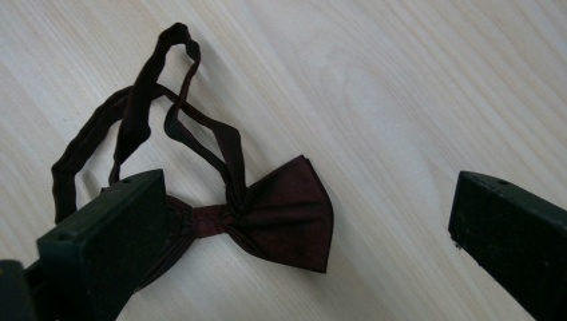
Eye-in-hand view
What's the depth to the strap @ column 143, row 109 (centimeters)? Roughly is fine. 13 centimeters
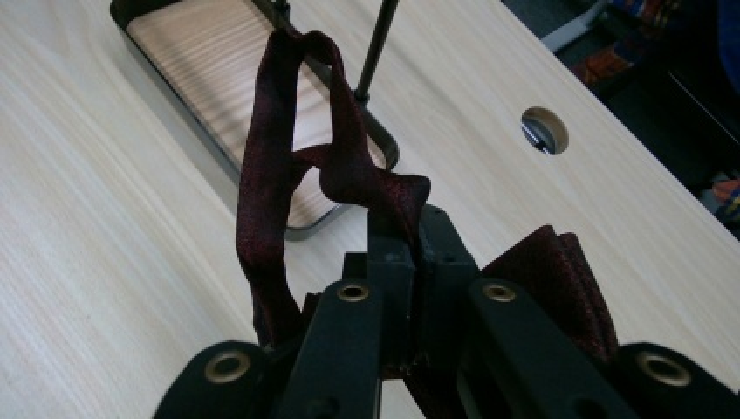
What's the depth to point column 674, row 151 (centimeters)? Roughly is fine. 138 centimeters
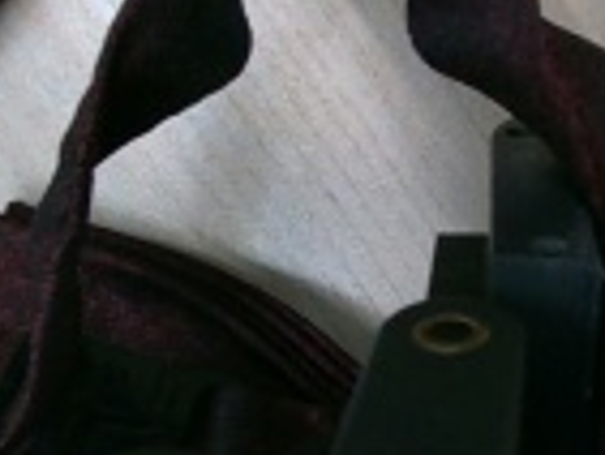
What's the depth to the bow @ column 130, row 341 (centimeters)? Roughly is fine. 10 centimeters
